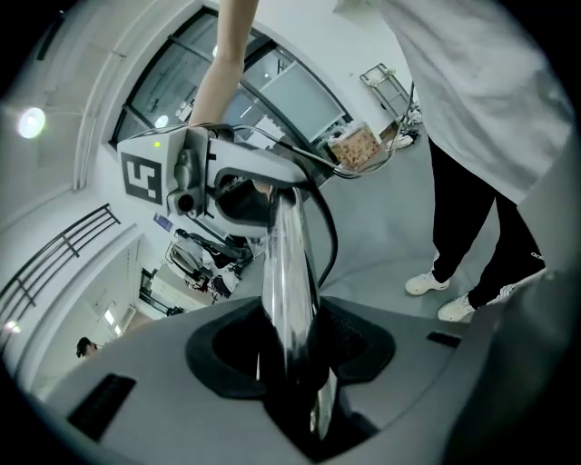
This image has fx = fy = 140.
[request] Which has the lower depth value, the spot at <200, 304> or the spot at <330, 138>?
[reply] the spot at <330, 138>
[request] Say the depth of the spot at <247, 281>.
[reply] 2.37 m
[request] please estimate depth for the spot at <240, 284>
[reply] 2.52 m
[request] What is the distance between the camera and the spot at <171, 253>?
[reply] 2.37 m
